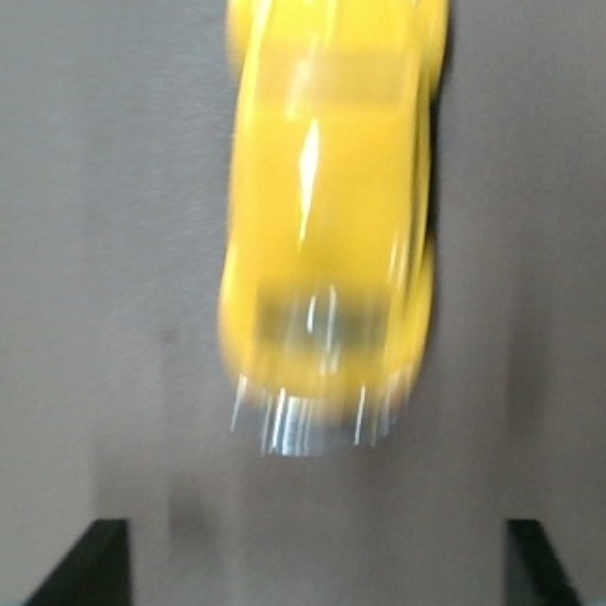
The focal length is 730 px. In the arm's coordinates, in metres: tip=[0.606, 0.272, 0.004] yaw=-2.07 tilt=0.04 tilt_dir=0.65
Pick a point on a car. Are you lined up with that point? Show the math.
Car: pixel (330, 167)
Going straight down, the gripper lands at: (322, 516)
Error right in the picture ≈ 0.006 m
Error up in the picture ≈ 0.082 m
Picture right, in the arm's axes = (cos(yaw), sin(yaw)) = (cos(-2.07), sin(-2.07)) = (-0.479, -0.878)
Picture up, in the arm's axes = (-sin(yaw), cos(yaw)) = (0.878, -0.479)
Move = error right × picture right + error up × picture up = 0.006 × (-0.479, -0.878) + 0.082 × (0.878, -0.479) = (0.069, -0.045) m
New position = tip + move = (0.606, 0.272) + (0.069, -0.045) = (0.675, 0.227) m
Distance to move = √(0.069² + (-0.045)²) = 0.082 m
Lined up (within 0.02 m)? 0.082 ≥ 0.02, so no
